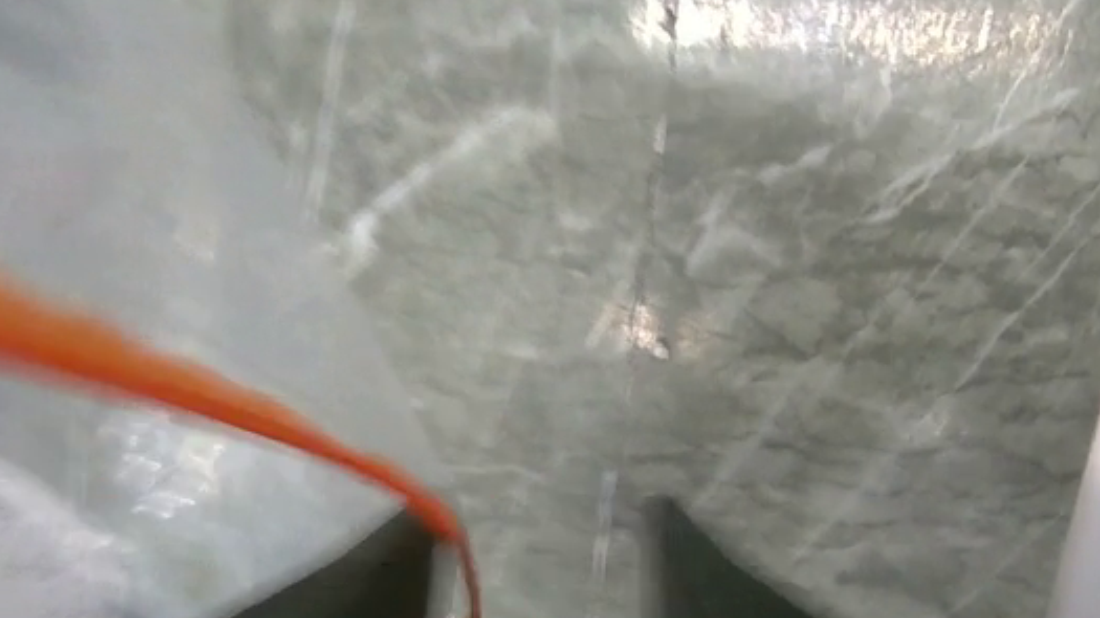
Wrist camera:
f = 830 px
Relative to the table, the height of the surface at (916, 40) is 0.0 cm.
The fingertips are 8.6 cm off the table.
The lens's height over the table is 19.3 cm.
